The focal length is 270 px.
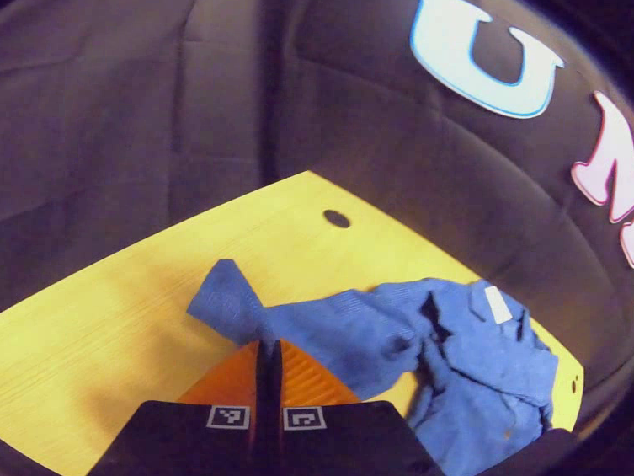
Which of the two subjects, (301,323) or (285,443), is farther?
(301,323)

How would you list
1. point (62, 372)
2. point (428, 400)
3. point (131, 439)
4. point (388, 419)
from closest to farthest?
point (131, 439) < point (388, 419) < point (62, 372) < point (428, 400)

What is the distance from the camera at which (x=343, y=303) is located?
27.8cm

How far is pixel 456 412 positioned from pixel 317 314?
193mm

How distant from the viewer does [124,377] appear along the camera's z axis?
15.7cm

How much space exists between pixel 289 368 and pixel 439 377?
20.3cm

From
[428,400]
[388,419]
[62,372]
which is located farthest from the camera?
[428,400]

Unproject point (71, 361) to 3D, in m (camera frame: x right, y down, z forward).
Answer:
(-0.214, 0.128, 0.141)

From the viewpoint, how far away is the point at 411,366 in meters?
0.236

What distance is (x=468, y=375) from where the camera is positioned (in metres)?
0.230

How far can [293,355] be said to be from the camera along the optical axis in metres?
0.125

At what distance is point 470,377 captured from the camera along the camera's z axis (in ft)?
0.752

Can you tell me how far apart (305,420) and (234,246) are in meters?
0.287

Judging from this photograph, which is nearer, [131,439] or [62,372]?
[131,439]

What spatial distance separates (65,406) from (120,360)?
82mm

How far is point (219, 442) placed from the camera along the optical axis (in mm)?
50

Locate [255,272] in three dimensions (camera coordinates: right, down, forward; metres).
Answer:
(-0.071, 0.046, 0.306)

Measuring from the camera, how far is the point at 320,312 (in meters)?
0.261

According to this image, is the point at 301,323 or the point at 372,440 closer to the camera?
the point at 372,440

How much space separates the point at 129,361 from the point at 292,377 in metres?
0.176

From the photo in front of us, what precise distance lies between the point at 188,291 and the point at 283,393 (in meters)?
0.206

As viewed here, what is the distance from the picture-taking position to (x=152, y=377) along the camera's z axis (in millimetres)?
170

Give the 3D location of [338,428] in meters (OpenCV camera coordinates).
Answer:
(0.010, 0.065, 0.063)
